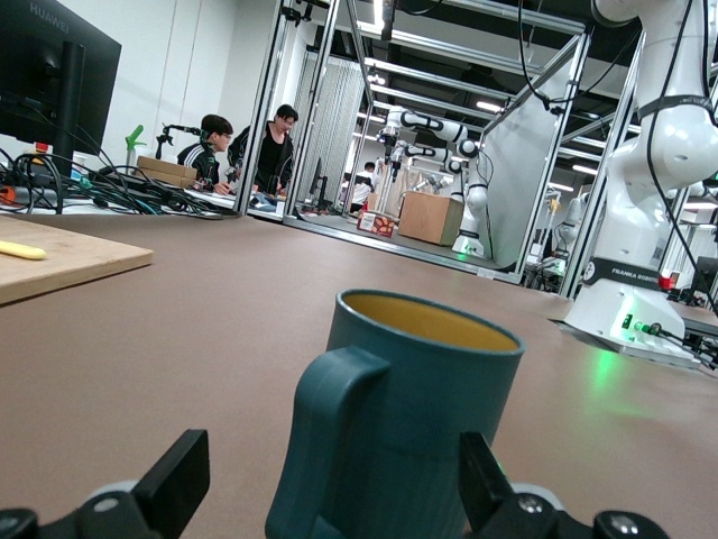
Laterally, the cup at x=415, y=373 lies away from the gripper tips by 3cm right.
